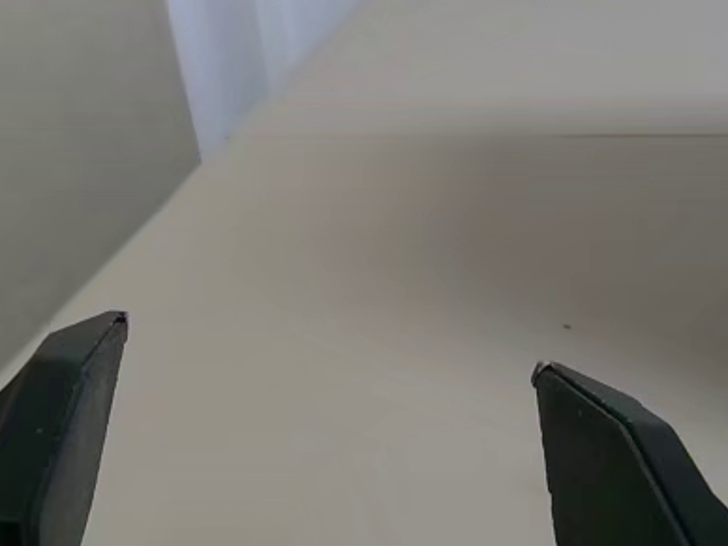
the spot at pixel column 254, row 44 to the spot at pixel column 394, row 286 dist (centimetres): 63.0
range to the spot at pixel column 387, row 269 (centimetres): 31.9
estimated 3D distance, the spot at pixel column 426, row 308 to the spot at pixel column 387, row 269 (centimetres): 3.3
